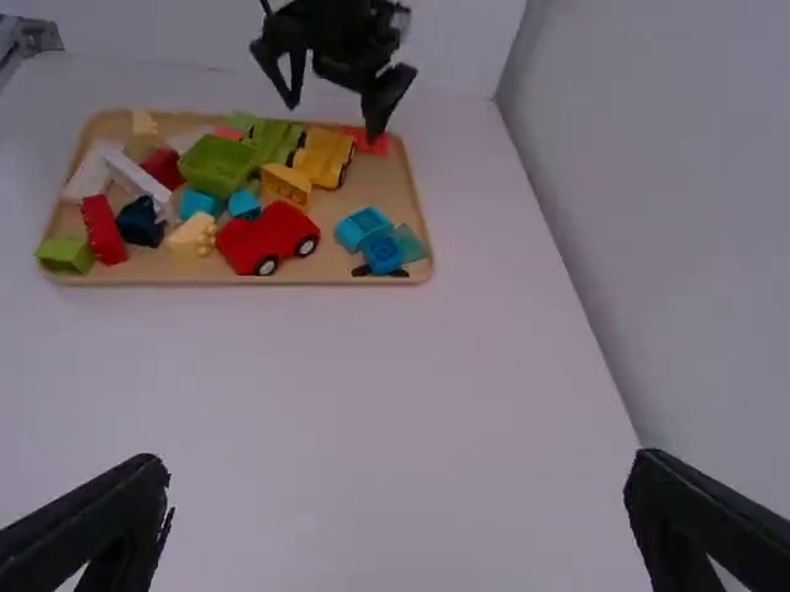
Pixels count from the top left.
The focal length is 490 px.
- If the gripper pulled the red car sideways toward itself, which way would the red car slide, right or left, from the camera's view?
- Right.
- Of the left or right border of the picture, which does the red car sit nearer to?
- Left.
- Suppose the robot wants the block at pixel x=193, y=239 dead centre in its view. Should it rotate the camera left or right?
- Left.
